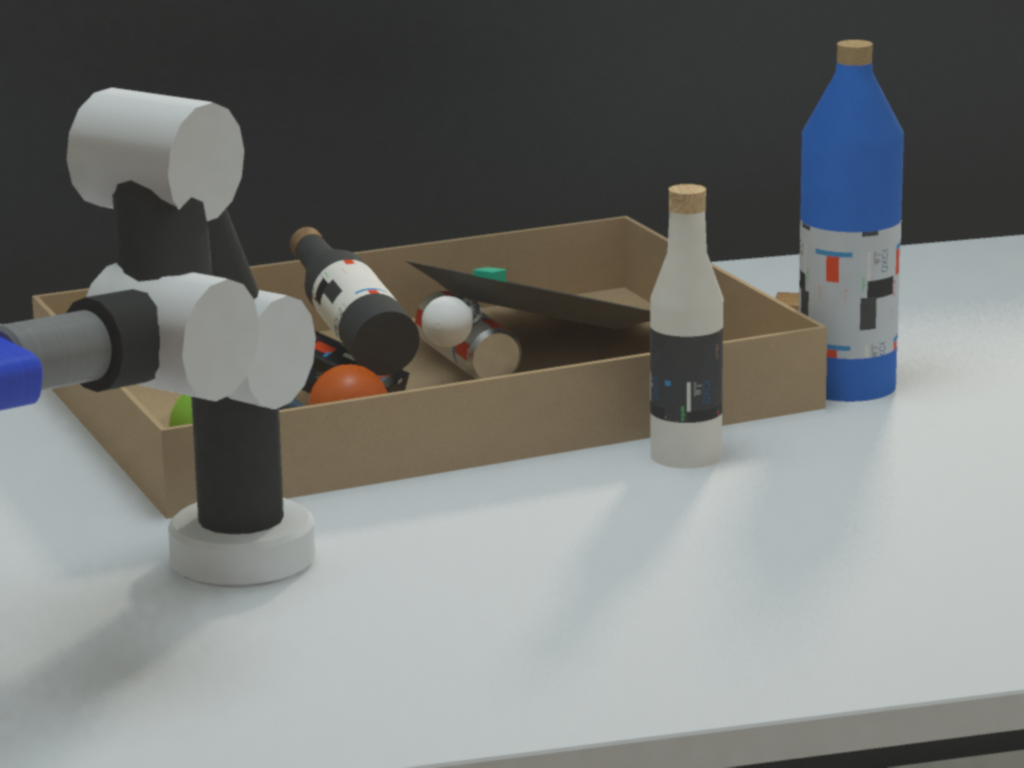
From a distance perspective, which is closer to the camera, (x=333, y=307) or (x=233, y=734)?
(x=233, y=734)

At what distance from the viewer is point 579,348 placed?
104.71 inches

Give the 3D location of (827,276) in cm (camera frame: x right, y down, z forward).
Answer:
(27.5, -9.4, 248.5)

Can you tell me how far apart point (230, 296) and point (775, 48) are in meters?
1.252

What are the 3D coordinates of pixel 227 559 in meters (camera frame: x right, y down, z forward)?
(-0.212, 0.131, 2.130)

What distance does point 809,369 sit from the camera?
2481mm

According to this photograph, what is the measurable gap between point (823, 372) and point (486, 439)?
320 millimetres

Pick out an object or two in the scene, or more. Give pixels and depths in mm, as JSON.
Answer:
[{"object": "bulb", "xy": [450, 320], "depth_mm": 2492}]

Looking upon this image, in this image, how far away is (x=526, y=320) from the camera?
2.743 m

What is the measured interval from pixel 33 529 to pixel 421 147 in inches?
34.93

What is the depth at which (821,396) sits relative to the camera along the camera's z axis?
249.4cm

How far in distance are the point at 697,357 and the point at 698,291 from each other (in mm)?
55

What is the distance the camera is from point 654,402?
236.4 centimetres

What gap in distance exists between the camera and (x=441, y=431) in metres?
2.352

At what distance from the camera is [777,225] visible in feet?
10.317

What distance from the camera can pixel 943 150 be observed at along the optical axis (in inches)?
124.62

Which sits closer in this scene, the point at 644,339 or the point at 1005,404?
the point at 1005,404

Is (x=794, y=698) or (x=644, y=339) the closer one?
(x=794, y=698)
